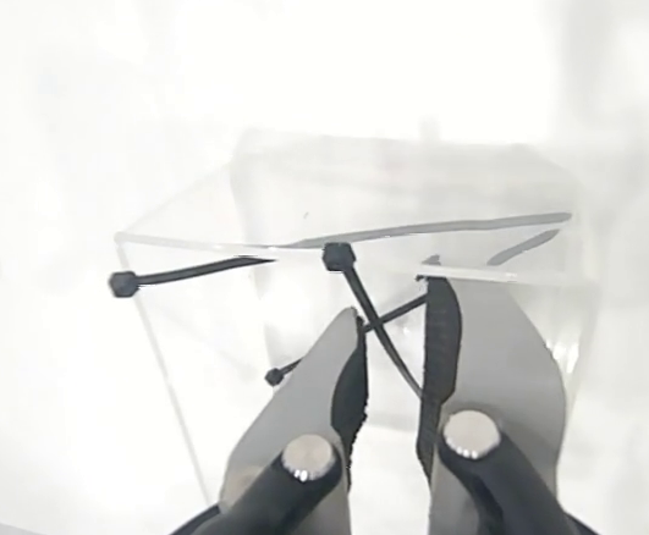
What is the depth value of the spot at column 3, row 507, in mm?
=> ~305 mm.
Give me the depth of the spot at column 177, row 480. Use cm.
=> ~23 cm.
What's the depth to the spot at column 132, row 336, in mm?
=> ~195 mm.
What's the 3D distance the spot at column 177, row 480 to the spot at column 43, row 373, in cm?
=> ~7 cm.
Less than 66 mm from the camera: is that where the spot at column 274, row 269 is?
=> No.
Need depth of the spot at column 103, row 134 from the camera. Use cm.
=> ~16 cm.
